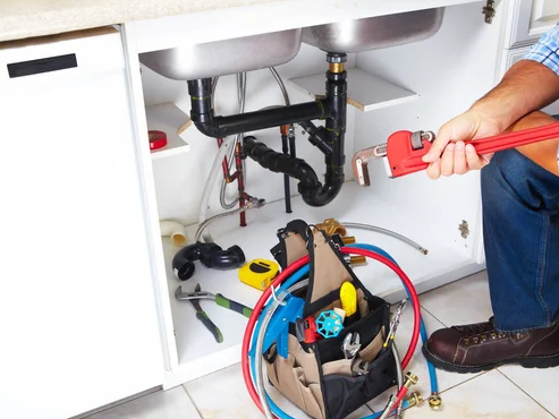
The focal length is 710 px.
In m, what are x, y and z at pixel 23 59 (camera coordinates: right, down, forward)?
(-0.39, -0.23, 1.09)

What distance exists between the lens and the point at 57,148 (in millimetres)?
1188

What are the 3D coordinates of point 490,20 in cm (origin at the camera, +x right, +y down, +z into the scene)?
(49, -44, 163)

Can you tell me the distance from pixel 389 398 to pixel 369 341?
13 centimetres

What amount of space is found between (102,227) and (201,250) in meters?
0.64

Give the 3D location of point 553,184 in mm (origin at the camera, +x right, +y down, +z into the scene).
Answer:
(560, -52, 1440)

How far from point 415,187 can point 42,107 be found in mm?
1249

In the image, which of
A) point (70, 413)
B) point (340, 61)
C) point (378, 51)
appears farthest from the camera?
point (378, 51)

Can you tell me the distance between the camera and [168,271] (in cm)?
193

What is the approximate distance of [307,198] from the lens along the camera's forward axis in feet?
6.48

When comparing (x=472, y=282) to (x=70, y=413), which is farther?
(x=472, y=282)

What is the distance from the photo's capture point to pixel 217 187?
2.16 metres

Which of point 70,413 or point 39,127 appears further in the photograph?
point 70,413

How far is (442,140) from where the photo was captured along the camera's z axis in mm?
1167

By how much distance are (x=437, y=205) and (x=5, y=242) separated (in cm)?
124

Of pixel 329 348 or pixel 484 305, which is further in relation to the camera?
pixel 484 305

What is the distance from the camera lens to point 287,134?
201cm

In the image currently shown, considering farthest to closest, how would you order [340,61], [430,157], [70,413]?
[340,61] > [70,413] > [430,157]

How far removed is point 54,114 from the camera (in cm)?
116

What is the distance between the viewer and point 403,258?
1.96 metres

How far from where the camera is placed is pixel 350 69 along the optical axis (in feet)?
7.15

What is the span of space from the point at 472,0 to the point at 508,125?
14.8 inches

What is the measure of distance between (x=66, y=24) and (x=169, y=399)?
87cm
